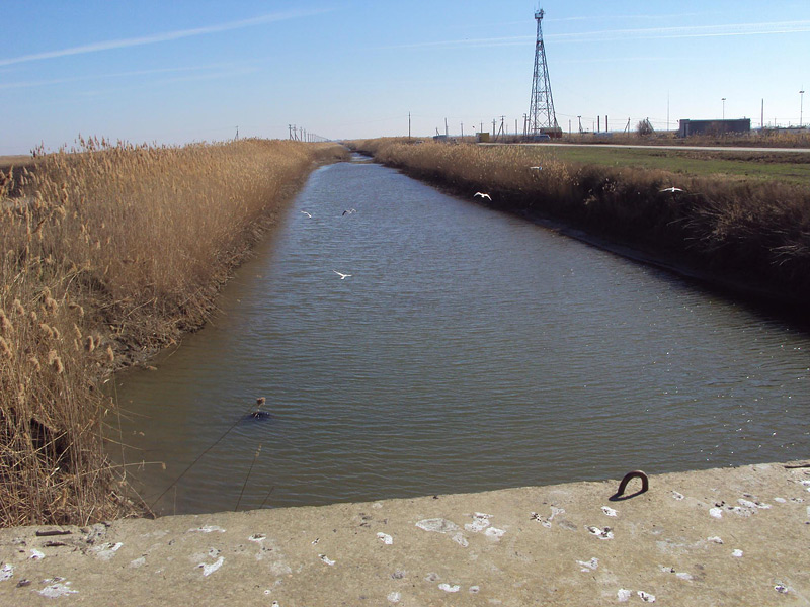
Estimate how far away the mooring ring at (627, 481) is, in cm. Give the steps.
Edges: (611, 496), (649, 488)
True span: about 22.9 cm
Span in the image = sqrt((649 - 611)^2 + (496 - 488)^2) = 39 px
Focal length: about 700 px
Depth = focal length * true span / span in the image = 700 * 22.9 / 39 = 411.0 cm
